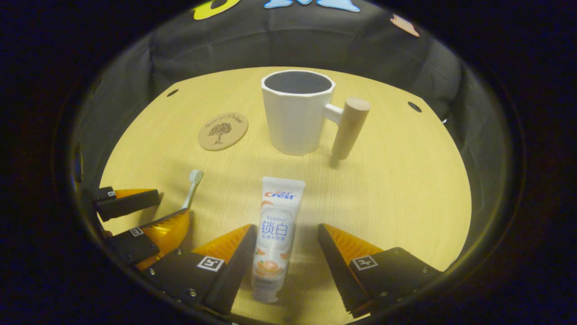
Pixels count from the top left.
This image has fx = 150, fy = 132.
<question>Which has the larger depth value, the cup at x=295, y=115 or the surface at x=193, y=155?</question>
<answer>surface at x=193, y=155</answer>
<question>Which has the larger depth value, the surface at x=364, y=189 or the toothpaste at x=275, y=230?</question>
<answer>surface at x=364, y=189</answer>
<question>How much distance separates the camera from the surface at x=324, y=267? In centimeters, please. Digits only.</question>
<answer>11.7</answer>
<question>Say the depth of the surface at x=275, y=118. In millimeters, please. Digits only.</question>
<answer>141</answer>
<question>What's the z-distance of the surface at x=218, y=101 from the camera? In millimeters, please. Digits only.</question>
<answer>255</answer>
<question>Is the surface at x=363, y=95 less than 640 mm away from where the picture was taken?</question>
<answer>yes</answer>
